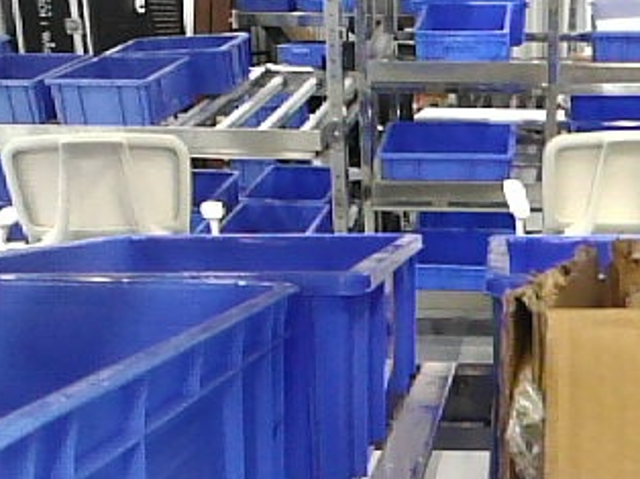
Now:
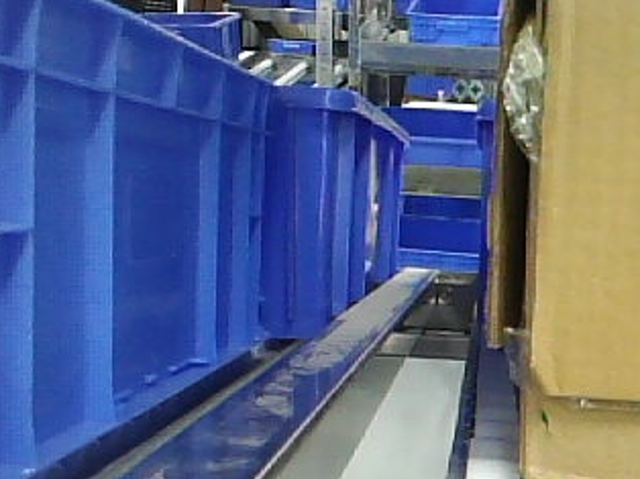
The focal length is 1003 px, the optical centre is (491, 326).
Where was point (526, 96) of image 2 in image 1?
[528, 439]
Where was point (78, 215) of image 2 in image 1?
out of view
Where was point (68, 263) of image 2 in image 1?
out of view
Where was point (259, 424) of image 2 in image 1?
out of view
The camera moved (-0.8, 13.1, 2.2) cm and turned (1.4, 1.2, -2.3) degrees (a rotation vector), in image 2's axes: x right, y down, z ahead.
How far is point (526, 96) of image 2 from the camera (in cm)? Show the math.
In image 1: (528, 439)
Lens distortion: small
Without the rotation = (528, 439) rotated by (-1.4, -1.2, 2.3) degrees = (502, 465)
Shift in y = 465 - 96 = 369 px
Pixels from centre = 465 - 326 = 139 px
Depth = (focal length * move down - pixels from centre * move ahead) / shift = (1003 * 13.1 - 139 * 2.2) / 369 = (13139.3 - 305.8) / 369 = 12833.5 / 369 = 34.8 cm
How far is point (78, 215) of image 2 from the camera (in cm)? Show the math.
In image 1: out of view, so can't triangulate
Estimated depth: about 34.8 cm
